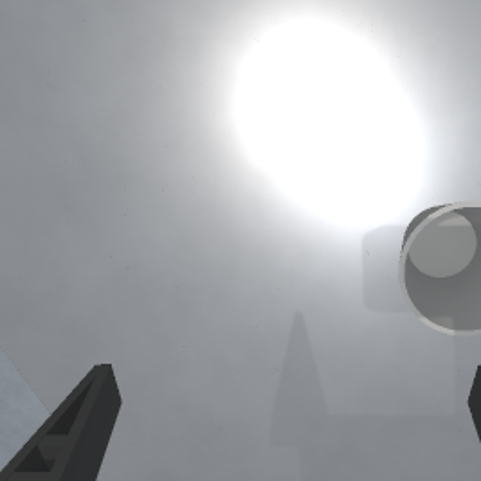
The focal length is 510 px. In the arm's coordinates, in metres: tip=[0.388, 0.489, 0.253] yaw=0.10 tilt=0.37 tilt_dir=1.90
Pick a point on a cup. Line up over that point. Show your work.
Cup: pixel (467, 267)
Where the gripper would land: (329, 218)
Offset right in the image ≈ 0.096 m
Offset up in the image ≈ -0.032 m
Image right, in the arm's axes = (cos(yaw), sin(yaw)) = (cos(0.10), sin(0.10)) = (0.995, 0.100)
Image up, in the arm's axes = (-sin(yaw), cos(yaw)) = (-0.100, 0.995)
Move = offset right · image right + offset up · image up = 0.096 · (0.995, 0.100) + (-0.032) · (-0.100, 0.995) = (0.099, -0.022) m
Target = tip + move = (0.388, 0.489) + (0.099, -0.022) = (0.487, 0.467) m
Distance to move = √(0.099² + (-0.022)²) = 0.101 m
Lined up already (within 0.02 m)? 0.101 ≥ 0.02, so no
